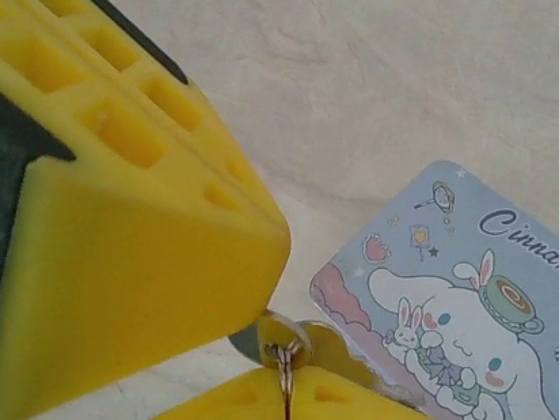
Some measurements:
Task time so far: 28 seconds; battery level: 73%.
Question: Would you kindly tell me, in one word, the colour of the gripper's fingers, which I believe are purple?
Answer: Yellow

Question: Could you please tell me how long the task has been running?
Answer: 28 seconds

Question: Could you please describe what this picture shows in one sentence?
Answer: A yellow gripper is positioned over a pale, marbled surface, near a metal ring and a pale blue item decorated with a white cartoon character.

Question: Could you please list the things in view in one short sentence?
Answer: I can see yellow gripper fingers, a metal ring, a pale blue cartoon item and a pale surface.

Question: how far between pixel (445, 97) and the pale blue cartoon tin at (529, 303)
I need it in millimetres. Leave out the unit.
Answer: 216

